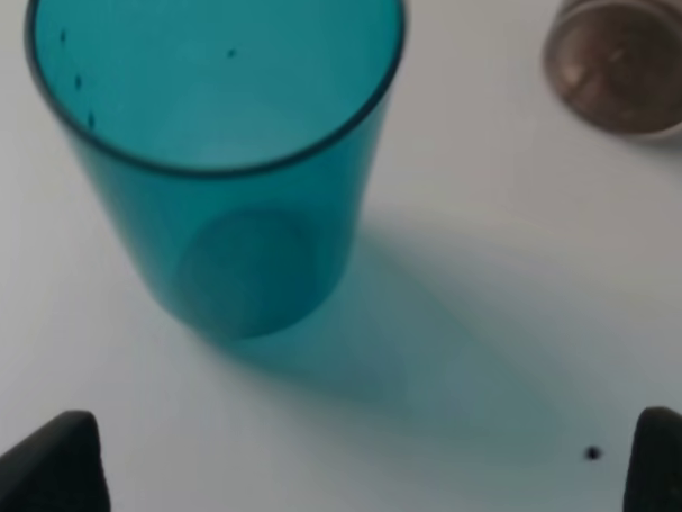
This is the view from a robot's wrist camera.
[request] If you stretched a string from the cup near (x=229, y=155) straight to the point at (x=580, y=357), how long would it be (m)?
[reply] 0.138 m.
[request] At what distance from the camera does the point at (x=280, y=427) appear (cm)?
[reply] 20.6 cm.
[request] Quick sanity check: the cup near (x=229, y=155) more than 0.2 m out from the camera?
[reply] Yes.
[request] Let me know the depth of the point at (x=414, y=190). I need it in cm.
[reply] 24.3 cm.
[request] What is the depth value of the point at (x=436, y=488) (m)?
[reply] 0.203 m.
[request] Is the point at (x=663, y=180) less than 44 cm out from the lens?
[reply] Yes.
